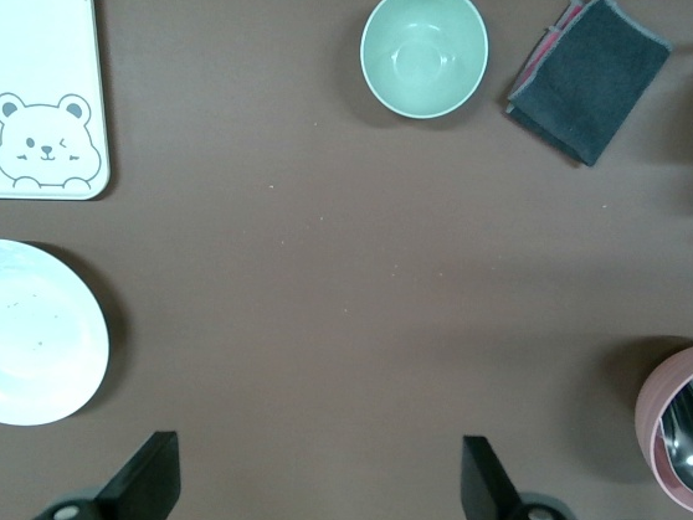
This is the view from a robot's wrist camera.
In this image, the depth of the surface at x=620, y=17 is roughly 19.0 inches.
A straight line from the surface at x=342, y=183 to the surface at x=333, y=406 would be 10.7 inches long.
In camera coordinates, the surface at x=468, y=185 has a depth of 20.8 inches.
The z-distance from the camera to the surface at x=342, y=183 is 21.0 inches.
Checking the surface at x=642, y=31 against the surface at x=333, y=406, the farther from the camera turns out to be the surface at x=333, y=406.
